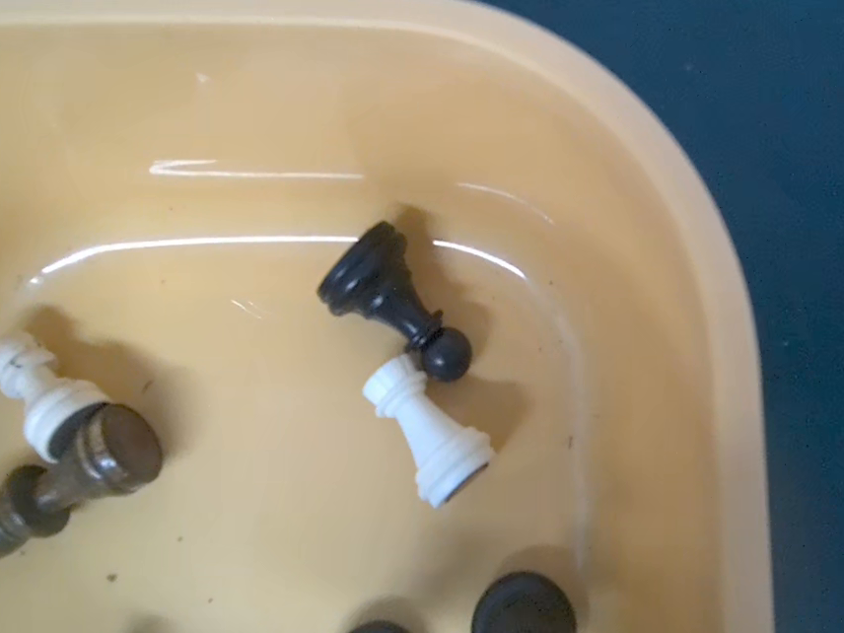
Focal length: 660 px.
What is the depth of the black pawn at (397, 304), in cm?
13.2
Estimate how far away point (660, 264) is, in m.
0.095
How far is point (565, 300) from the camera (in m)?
0.146
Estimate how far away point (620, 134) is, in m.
0.088
